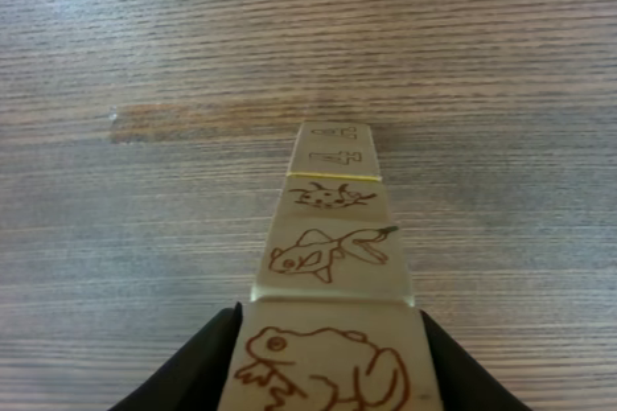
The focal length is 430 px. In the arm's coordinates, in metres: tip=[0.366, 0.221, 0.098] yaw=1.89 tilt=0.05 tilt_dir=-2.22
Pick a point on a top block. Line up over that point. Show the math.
Top block: pixel (334, 153)
Where the gripper would land: (332, 159)
Offset right in the picture: about 0.002 m
Offset up in the picture: about 0.017 m
Picture right, in the arm's axes = (cos(yaw), sin(yaw)) = (cos(1.89), sin(1.89)) = (-0.314, 0.949)
Picture up, in the arm's axes = (-sin(yaw), cos(yaw)) = (-0.949, -0.314)
Move = offset right * picture right + offset up * picture up = 0.002 * (-0.314, 0.949) + 0.017 * (-0.949, -0.314) = (-0.017, -0.003) m
New position = tip + move = (0.366, 0.221) + (-0.017, -0.003) = (0.349, 0.218) m
Distance to move = sqrt((-0.017)^2 + (-0.003)^2) = 0.017 m
Lined up before the move (within 0.02 m)? 0.017 < 0.02, so yes
